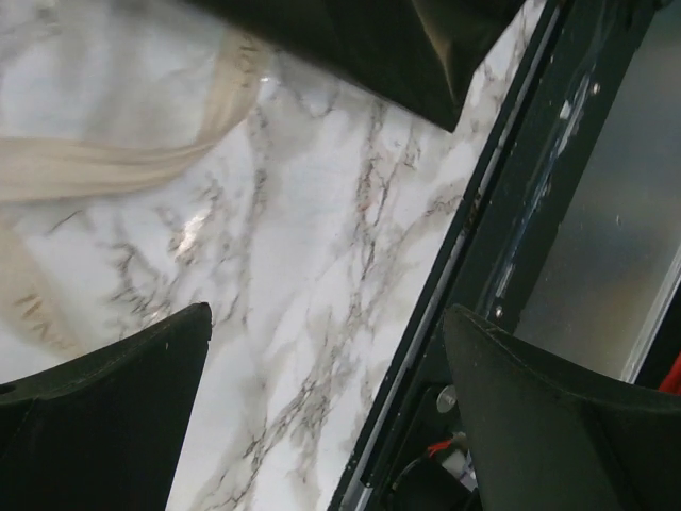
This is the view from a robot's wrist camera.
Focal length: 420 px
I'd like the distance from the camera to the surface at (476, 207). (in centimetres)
36.2 cm
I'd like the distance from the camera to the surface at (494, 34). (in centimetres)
30.7 cm
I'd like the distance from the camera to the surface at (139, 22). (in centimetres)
18.9 cm
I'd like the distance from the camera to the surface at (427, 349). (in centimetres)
38.1 cm
